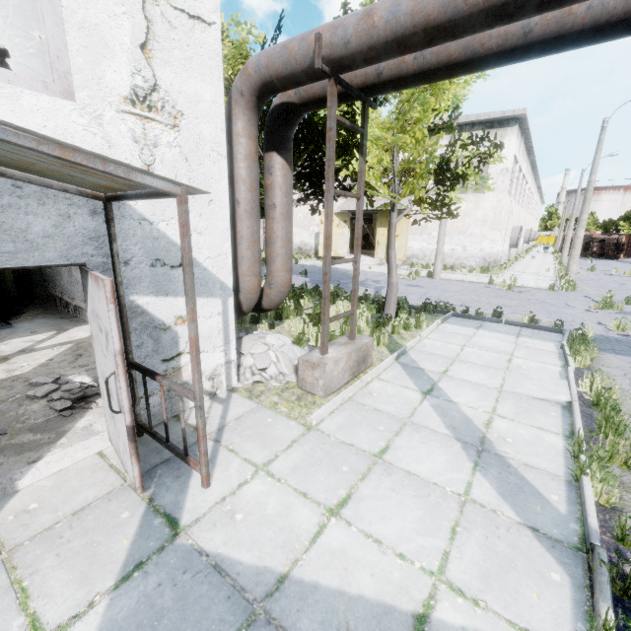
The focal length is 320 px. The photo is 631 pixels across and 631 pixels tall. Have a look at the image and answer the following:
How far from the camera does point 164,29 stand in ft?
12.1

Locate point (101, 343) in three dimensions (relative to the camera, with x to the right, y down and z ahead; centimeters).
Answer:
(-219, 29, 322)

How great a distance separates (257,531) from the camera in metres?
2.92

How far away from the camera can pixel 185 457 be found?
351 centimetres

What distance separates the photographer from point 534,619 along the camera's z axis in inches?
90.5

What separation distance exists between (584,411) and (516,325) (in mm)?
5108

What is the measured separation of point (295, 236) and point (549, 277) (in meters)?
21.8

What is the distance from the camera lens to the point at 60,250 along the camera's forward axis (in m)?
3.26

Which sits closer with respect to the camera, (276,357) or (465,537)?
(465,537)

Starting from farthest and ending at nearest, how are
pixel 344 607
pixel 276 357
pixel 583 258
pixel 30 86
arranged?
pixel 583 258 > pixel 276 357 > pixel 30 86 > pixel 344 607

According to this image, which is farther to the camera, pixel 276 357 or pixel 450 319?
pixel 450 319

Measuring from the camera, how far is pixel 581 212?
61.3ft

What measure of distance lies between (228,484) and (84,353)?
16.8 feet

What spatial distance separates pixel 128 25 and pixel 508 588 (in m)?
6.43

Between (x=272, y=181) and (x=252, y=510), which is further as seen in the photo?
(x=272, y=181)

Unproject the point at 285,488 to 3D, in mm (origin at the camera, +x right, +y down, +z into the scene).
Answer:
(-325, 1870, 3410)

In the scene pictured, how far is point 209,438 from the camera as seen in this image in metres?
4.20

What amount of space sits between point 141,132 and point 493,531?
5.62 metres

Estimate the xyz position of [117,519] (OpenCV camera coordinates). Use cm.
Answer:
(-189, 194, 301)

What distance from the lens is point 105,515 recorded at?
3.05 metres

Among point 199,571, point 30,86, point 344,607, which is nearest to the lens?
point 344,607

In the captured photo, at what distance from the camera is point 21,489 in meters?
3.32

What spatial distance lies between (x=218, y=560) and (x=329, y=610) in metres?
0.99
